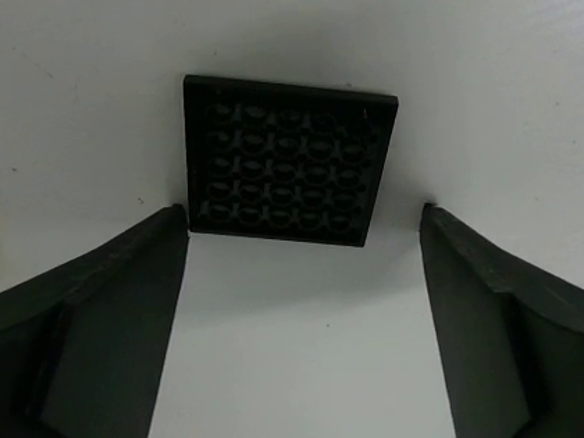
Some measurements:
left/right shift for the black square lego:
0.003 m to the left
